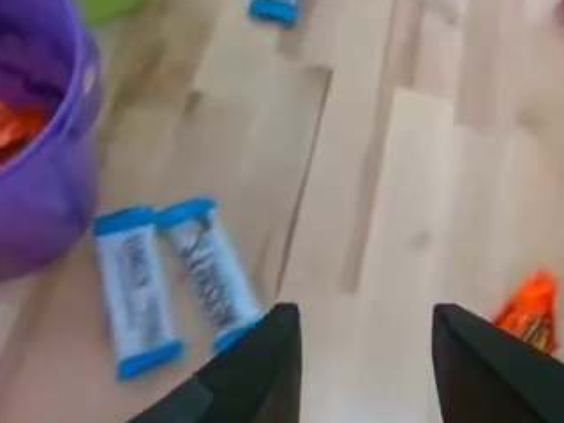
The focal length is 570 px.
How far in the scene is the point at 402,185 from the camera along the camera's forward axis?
1.180ft

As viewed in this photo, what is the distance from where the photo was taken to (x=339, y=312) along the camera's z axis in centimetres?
32.1

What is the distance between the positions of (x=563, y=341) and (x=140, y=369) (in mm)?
239

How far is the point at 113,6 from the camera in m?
0.391

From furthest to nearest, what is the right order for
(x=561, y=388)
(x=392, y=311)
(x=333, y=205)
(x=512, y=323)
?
1. (x=333, y=205)
2. (x=392, y=311)
3. (x=512, y=323)
4. (x=561, y=388)

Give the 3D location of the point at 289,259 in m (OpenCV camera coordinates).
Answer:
(0.005, 0.028, 0.333)

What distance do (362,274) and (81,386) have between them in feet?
0.533

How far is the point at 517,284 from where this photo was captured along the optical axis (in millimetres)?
335

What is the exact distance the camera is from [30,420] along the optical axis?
0.939ft

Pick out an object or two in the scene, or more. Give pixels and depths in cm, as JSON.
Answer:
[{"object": "purple basket", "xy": [14, 205], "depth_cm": 24.4}]

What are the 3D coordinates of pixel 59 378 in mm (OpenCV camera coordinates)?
(-113, 85, 296)

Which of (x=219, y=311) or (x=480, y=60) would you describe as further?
(x=480, y=60)

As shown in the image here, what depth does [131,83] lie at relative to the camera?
1.238 ft

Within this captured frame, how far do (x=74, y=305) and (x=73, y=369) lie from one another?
34 millimetres

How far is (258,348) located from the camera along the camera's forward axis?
3.30 inches

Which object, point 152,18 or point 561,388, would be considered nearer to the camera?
point 561,388

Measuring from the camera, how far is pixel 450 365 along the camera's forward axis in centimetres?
9.1

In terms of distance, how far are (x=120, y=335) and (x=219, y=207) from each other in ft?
0.305
